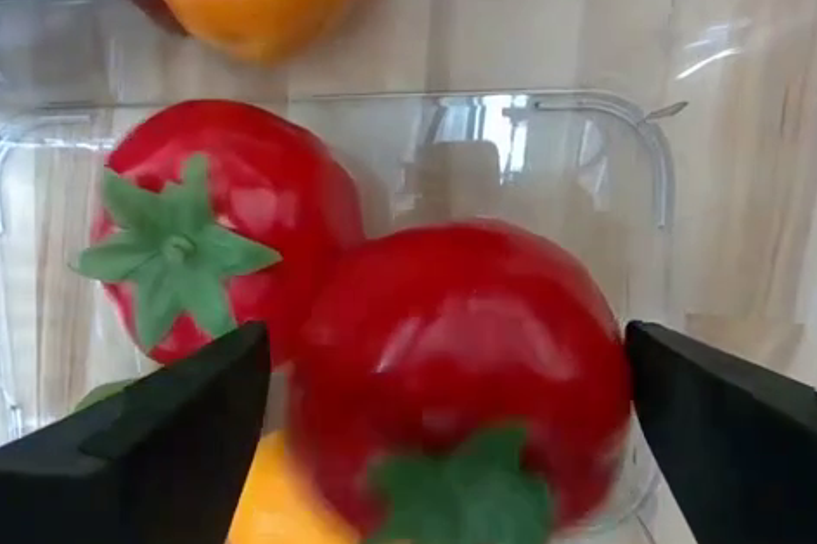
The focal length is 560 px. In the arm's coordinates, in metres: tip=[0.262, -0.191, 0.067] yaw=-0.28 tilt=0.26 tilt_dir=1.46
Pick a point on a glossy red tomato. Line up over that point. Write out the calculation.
Glossy red tomato: pixel (457, 369)
Spot straight below the gripper: (451, 343)
Gap right in the picture ≈ 0.000 m
Gap up in the picture ≈ 0.000 m
Picture right, in the arm's axes = (cos(yaw), sin(yaw)) = (cos(-0.28), sin(-0.28)) = (0.961, -0.276)
Picture up, in the arm's axes = (-sin(yaw), cos(yaw)) = (0.276, 0.961)
Move = gap right · picture right + gap up · picture up = 0.000 · (0.961, -0.276) + 0.000 · (0.276, 0.961) = (0.000, 0.000) m
Goal = tip + move = (0.262, -0.191) + (0.000, 0.000) = (0.262, -0.191) m
Distance to move = √(0.000² + 0.000²) = 0.000 m
Lined up to begin with (within 0.02 m)? 0.000 < 0.02, so yes
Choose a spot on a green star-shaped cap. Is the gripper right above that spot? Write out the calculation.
Green star-shaped cap: pixel (203, 226)
Spot straight below the gripper: (451, 343)
Gap right in the picture ≈ -0.053 m
Gap up in the picture ≈ 0.023 m
Picture right, in the arm's axes = (cos(yaw), sin(yaw)) = (cos(-0.28), sin(-0.28)) = (0.961, -0.276)
Picture up, in the arm's axes = (-sin(yaw), cos(yaw)) = (0.276, 0.961)
Move = gap right · picture right + gap up · picture up = -0.053 · (0.961, -0.276) + 0.023 · (0.276, 0.961) = (-0.045, 0.037) m
Goal = tip + move = (0.262, -0.191) + (-0.045, 0.037) = (0.217, -0.154) m
Distance to move = √((-0.045)² + 0.037²) = 0.058 m
Lined up (within 0.02 m)? 0.058 ≥ 0.02, so no
